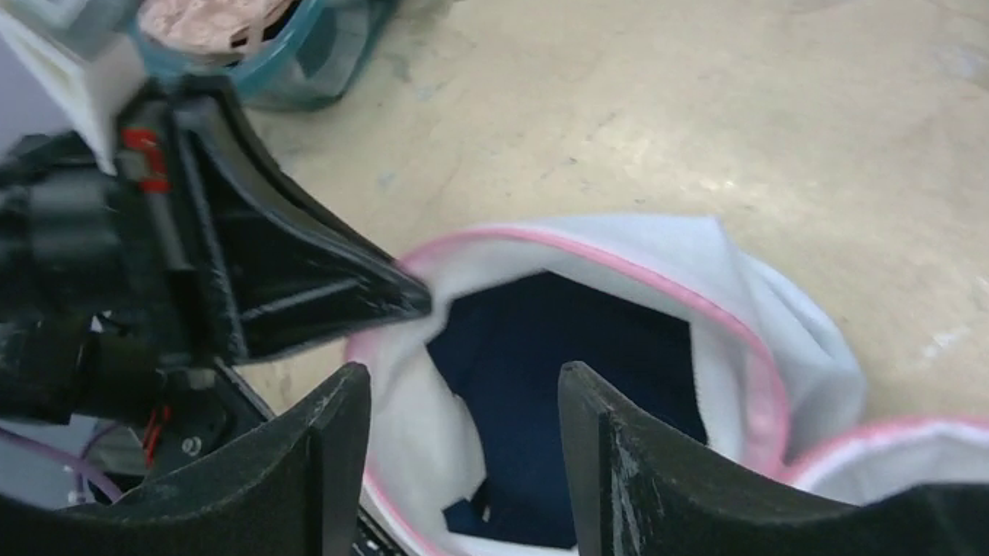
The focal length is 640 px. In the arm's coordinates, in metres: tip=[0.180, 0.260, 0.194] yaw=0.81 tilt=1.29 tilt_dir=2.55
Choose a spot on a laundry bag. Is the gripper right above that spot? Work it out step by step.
Laundry bag: pixel (688, 294)
Spot straight below the gripper: (667, 455)
Gap right in the image: about 0.038 m
Gap up in the image: about 0.042 m
Image right, in the arm's axes = (cos(yaw), sin(yaw)) = (cos(0.81), sin(0.81)) = (0.689, 0.724)
Image up, in the arm's axes = (-sin(yaw), cos(yaw)) = (-0.724, 0.689)
Move = gap right * image right + gap up * image up = 0.038 * (0.689, 0.724) + 0.042 * (-0.724, 0.689) = (-0.004, 0.056) m
New position = tip + move = (0.180, 0.260) + (-0.004, 0.056) = (0.176, 0.316) m
Length of the move = sqrt((-0.004)^2 + 0.056^2) = 0.056 m
Lined up (within 0.02 m)? 0.056 >= 0.02, so no
